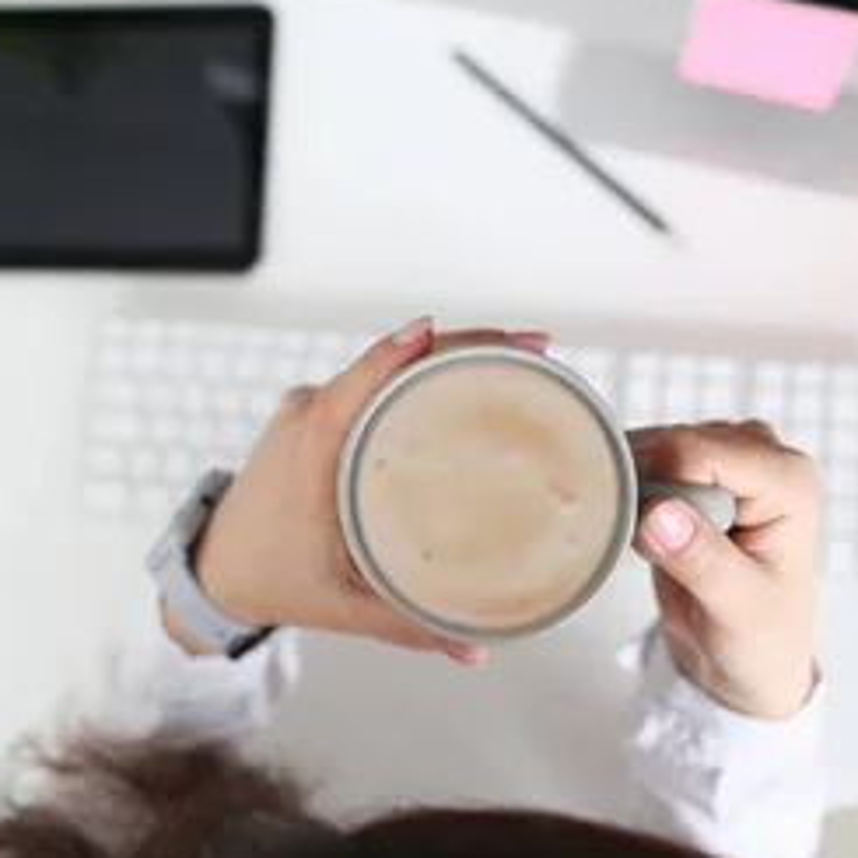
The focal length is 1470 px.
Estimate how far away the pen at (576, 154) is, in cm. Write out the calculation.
Edge pixels: (452, 50), (674, 236)
Physical size parallel to the image plane ≈ 16.0 cm
Size in the image = sqrt((674 - 452)^2 + (236 - 50)^2) = 290 px
Depth = focal length * physical size / size in the image = 1470 * 16.0 / 290 = 81.1 cm
